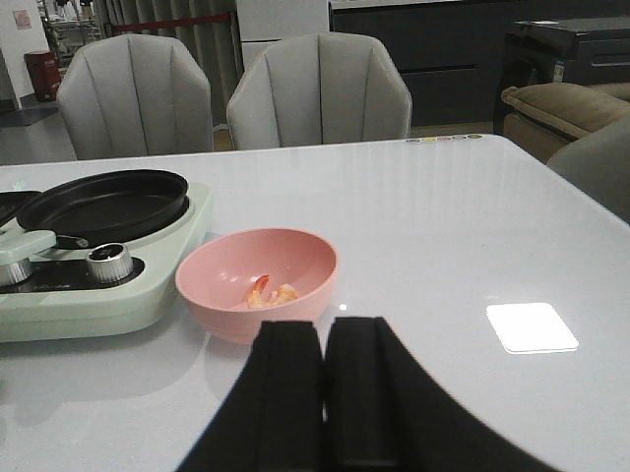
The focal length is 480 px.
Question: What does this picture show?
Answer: A black gripper points over a white table that holds a pink bowl with small orange items in it and a pale green cooking appliance with a black pan, with grey padded chairs behind.

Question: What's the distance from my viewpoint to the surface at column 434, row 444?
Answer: Around 6.8 cm

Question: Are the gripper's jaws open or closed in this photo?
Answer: The gripper looks closed, with its two dark fingers almost touching.

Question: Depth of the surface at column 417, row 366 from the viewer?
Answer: Around 9.0 cm

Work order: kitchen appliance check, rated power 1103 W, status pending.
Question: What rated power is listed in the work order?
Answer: 1103 W

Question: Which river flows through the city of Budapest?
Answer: The Danube

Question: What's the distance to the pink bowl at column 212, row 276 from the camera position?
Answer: Around 42.9 cm

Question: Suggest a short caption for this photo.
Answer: Pink bowl on a white dining table

